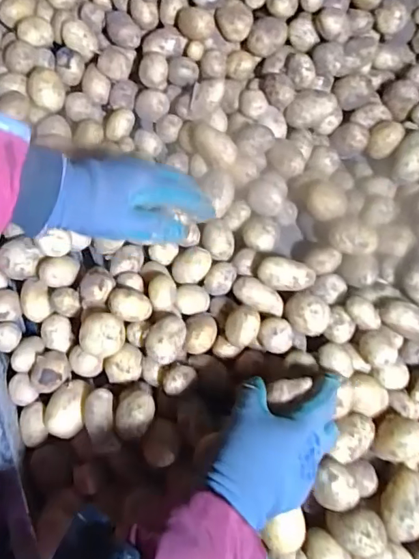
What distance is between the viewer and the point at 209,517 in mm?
323

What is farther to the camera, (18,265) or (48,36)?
(48,36)

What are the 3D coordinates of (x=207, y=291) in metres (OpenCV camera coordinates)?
(-0.002, 0.014, 0.562)

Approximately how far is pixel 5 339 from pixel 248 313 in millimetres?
272

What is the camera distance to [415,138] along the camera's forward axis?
1.957 ft

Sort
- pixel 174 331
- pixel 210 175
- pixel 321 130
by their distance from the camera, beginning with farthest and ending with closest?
pixel 321 130
pixel 210 175
pixel 174 331

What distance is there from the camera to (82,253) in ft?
1.777

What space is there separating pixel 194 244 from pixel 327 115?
23.3cm

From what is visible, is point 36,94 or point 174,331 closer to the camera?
point 174,331

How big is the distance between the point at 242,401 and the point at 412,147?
38.1cm

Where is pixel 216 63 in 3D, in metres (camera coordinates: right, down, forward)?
(0.009, -0.272, 0.600)

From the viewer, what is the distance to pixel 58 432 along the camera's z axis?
1.604 ft

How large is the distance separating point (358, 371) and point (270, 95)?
0.350 meters

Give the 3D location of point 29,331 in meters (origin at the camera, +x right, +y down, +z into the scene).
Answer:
(-0.207, 0.060, 0.534)

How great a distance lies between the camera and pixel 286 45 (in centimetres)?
63.3

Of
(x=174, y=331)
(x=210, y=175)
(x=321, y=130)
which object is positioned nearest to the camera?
(x=174, y=331)

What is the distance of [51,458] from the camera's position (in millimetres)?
492

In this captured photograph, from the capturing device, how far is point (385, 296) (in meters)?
0.550

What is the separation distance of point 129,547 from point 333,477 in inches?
8.29

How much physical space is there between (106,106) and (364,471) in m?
0.543

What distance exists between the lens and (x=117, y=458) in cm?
50.1

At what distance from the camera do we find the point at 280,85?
0.587 m
